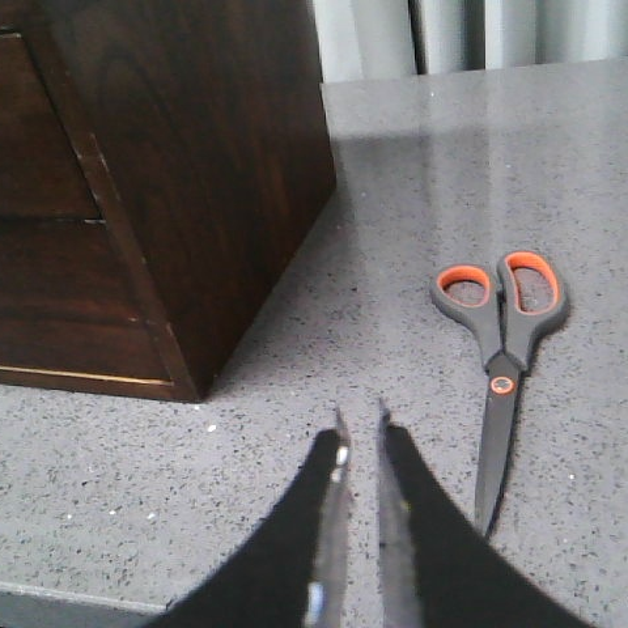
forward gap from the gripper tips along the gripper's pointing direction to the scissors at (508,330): 8.8 inches.
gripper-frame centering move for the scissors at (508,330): 3.2 inches right, 2.7 inches down.
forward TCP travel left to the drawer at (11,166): 7.2 inches.
